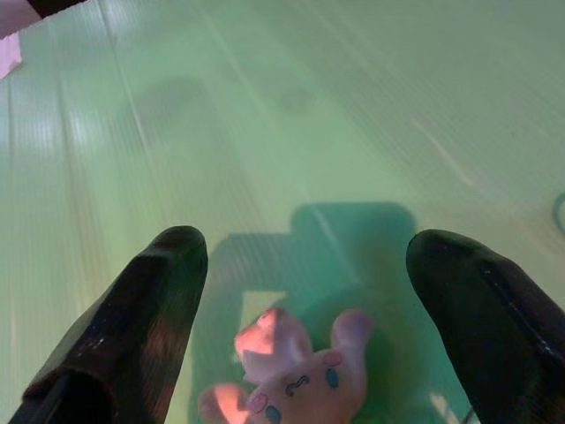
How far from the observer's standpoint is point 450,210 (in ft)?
0.43

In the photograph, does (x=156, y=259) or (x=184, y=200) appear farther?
(x=184, y=200)

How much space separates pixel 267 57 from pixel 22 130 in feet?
0.48

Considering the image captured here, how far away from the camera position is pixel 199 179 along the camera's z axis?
161 mm

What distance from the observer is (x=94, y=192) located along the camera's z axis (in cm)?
17.0

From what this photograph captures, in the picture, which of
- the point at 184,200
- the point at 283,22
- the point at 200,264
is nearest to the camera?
the point at 200,264

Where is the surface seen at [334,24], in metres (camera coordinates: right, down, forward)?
(0.027, -0.105, 0.197)

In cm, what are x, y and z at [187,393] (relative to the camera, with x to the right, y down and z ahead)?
(-3.2, 5.9, 11.7)

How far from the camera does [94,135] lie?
0.621 feet

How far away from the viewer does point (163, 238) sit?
0.09 meters

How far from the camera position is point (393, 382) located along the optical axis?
0.338 ft

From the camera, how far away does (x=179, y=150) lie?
172 mm

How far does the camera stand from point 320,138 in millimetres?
159

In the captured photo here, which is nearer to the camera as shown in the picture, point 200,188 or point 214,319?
point 214,319

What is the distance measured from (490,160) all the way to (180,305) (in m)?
0.12

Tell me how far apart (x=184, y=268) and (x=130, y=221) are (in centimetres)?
8.6
